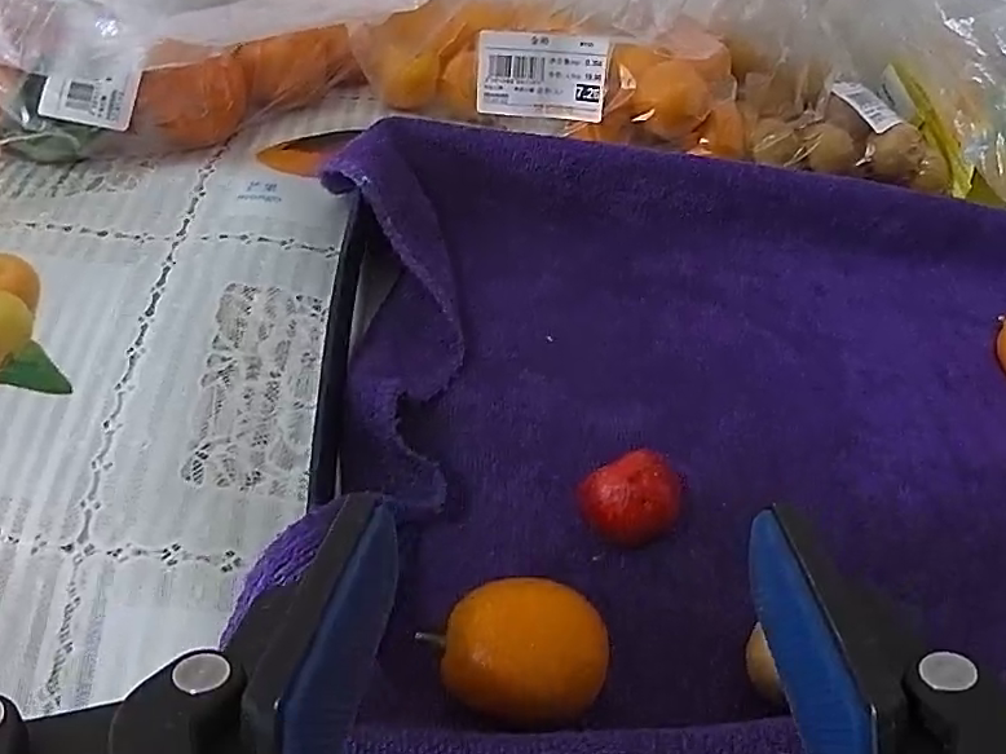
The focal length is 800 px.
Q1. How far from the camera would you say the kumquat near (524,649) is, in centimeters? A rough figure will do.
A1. About 14 centimeters.

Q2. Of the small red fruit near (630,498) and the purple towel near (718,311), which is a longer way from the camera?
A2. The purple towel.

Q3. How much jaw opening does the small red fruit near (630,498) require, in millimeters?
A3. About 25 millimeters.

